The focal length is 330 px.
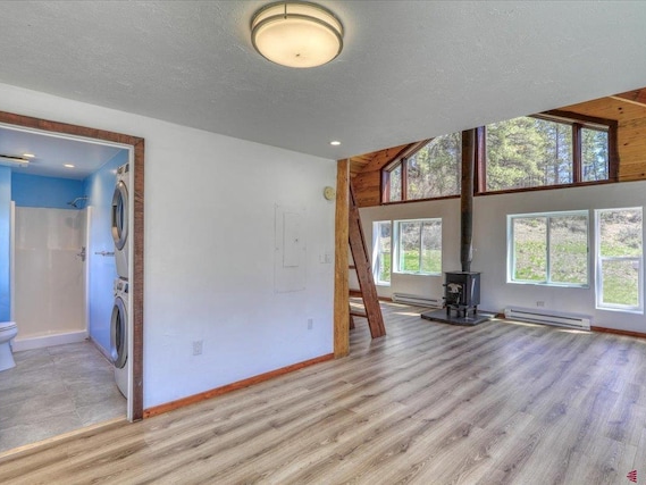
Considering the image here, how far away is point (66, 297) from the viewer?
466 cm

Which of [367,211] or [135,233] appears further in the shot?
[367,211]

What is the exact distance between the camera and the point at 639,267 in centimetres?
469

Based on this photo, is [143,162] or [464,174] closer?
[143,162]

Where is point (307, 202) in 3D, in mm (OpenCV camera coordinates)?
(-173, -447, 3720)

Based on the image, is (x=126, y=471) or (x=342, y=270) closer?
(x=126, y=471)

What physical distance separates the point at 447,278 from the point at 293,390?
408 centimetres

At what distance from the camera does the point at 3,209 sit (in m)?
3.95

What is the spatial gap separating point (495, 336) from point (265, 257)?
3686 millimetres

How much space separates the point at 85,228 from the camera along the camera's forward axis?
15.0ft

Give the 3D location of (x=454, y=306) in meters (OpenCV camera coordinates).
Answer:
(2.40, 1.15, 5.89)

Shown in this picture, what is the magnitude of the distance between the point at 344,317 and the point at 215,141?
96.1 inches

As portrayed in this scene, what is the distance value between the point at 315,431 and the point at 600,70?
285 cm

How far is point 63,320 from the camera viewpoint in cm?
460

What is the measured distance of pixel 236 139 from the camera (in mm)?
3117

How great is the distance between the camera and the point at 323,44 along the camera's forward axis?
4.67 feet

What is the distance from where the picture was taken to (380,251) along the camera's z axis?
8.34m

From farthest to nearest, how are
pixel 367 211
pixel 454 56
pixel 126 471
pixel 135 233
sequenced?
pixel 367 211, pixel 135 233, pixel 126 471, pixel 454 56

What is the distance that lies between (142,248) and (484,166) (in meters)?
6.27

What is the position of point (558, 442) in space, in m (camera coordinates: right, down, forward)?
(1.59, 1.35, 2.17)

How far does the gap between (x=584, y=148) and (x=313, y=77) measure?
18.3 feet

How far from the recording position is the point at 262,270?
3.33 metres

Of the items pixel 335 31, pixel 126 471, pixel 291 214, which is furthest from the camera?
pixel 291 214
